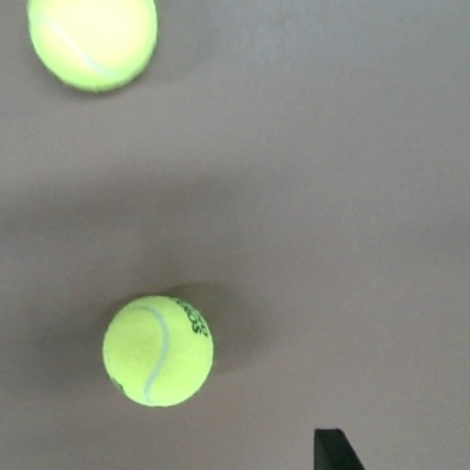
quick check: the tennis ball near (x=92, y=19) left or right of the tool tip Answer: Left
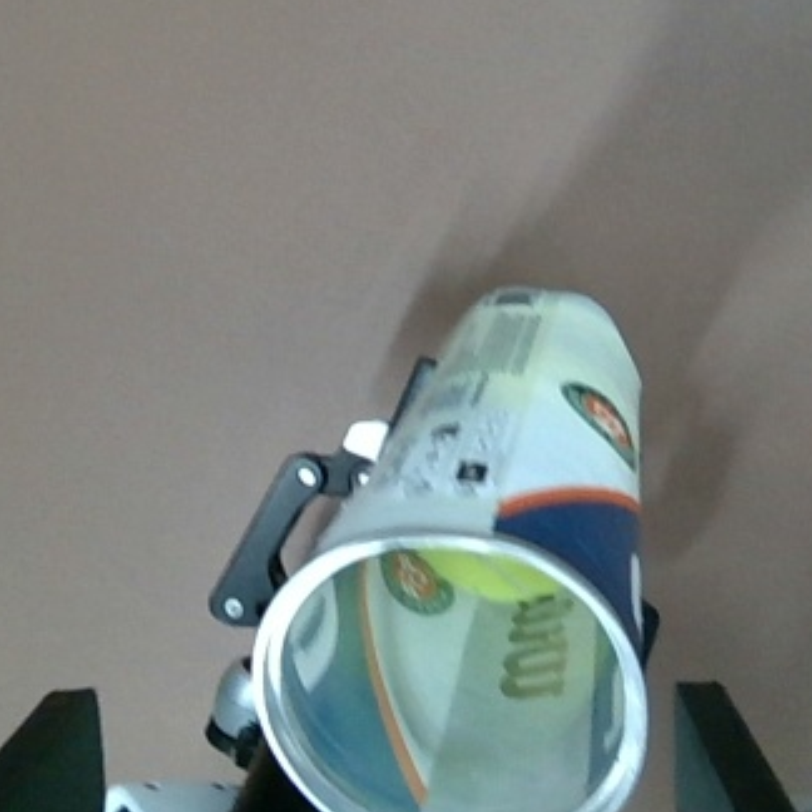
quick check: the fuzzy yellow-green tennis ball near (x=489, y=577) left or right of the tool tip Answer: Right
